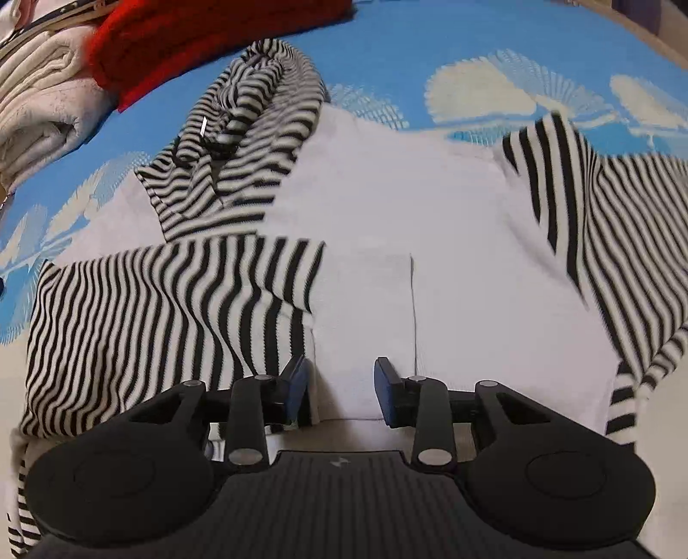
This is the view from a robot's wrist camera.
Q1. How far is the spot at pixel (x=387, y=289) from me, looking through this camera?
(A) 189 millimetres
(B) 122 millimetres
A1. A

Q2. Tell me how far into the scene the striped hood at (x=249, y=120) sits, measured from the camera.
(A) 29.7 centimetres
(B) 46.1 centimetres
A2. A

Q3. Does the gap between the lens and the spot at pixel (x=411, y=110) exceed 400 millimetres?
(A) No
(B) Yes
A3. A

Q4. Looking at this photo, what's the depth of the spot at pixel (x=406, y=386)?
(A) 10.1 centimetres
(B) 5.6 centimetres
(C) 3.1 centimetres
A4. A

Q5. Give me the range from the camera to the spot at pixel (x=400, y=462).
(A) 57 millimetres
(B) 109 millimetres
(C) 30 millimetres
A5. A

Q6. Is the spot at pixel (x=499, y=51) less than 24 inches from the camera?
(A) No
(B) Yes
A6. B

